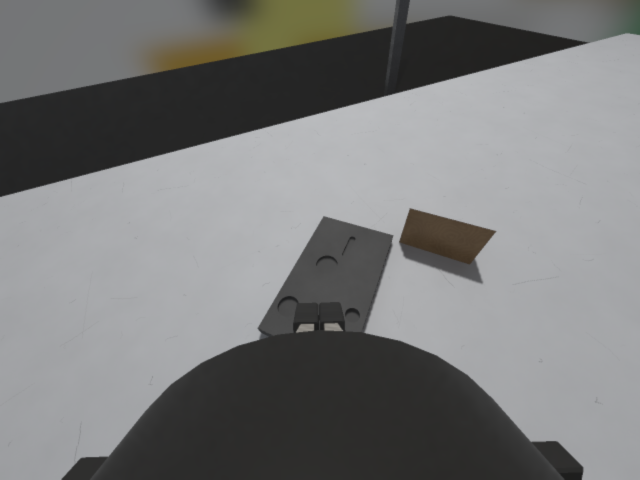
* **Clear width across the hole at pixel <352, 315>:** 0.6in
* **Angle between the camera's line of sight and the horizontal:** 51 degrees
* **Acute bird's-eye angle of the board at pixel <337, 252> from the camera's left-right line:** 66 degrees
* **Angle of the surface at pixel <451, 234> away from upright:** 0 degrees
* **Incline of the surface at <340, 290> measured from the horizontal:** 0 degrees
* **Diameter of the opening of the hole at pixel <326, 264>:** 0.9in
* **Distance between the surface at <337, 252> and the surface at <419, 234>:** 3.7in
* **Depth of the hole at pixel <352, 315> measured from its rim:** 0.2in
